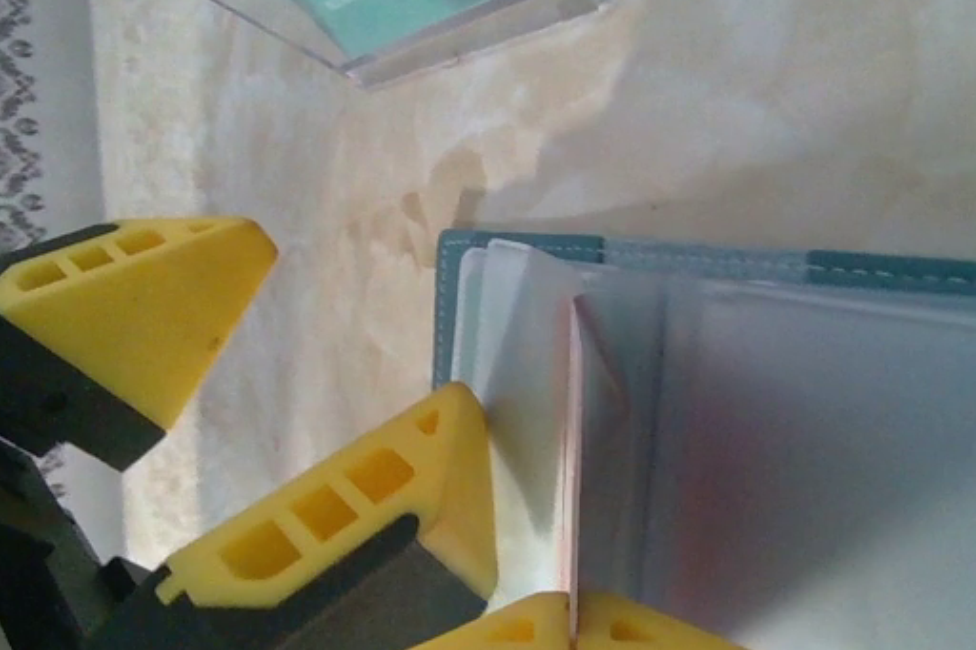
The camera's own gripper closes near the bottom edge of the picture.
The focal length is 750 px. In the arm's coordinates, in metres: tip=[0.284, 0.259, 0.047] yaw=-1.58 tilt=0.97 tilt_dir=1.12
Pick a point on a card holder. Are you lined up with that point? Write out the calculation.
Card holder: at (870, 456)
Going straight down, the gripper lands at: (749, 568)
Gap right in the picture ≈ 0.020 m
Gap up in the picture ≈ 0.021 m
Picture right, in the arm's axes = (cos(yaw), sin(yaw)) = (cos(-1.58), sin(-1.58)) = (-0.009, -1.000)
Picture up, in the arm's axes = (-sin(yaw), cos(yaw)) = (1.000, -0.009)
Move = gap right × picture right + gap up × picture up = 0.020 × (-0.009, -1.000) + 0.021 × (1.000, -0.009) = (0.021, -0.020) m
New position = tip + move = (0.284, 0.259) + (0.021, -0.020) = (0.305, 0.239) m
Length of the move = √(0.021² + (-0.020)²) = 0.029 m
Lined up (within 0.02 m)? 0.029 ≥ 0.02, so no
